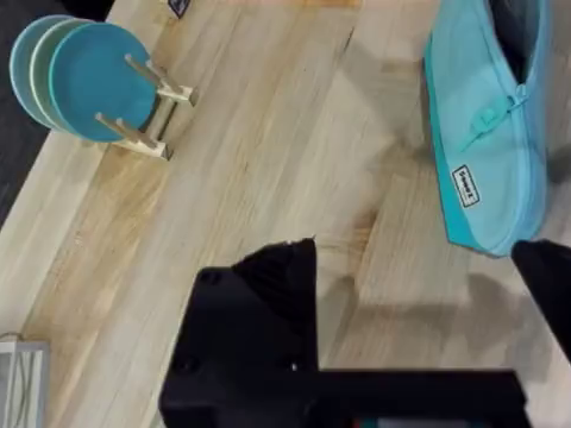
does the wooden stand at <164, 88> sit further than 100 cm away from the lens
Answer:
nope
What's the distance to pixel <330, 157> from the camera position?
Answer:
43.0 cm
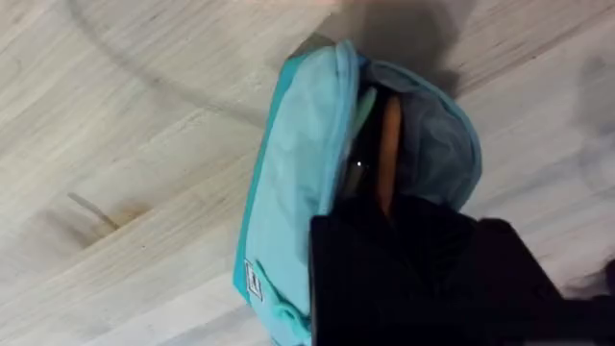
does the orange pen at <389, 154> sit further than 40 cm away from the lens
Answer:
nope
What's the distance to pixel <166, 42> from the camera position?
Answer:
21.5 cm
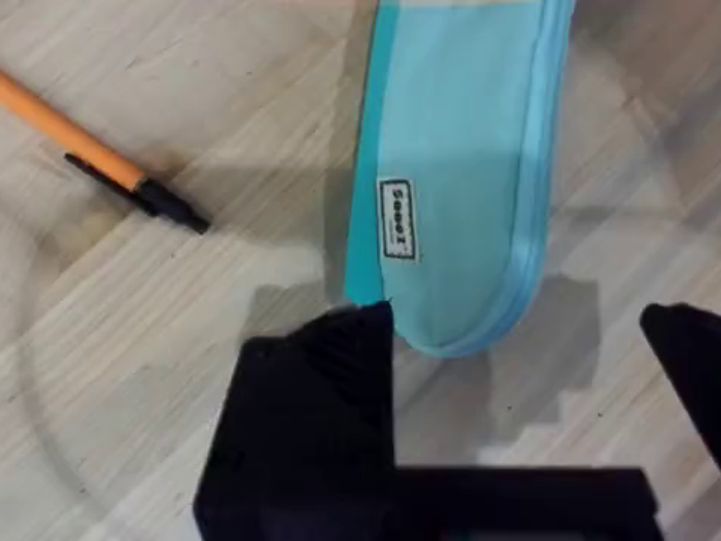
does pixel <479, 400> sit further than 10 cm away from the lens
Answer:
yep
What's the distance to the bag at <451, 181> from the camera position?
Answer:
20.1 cm
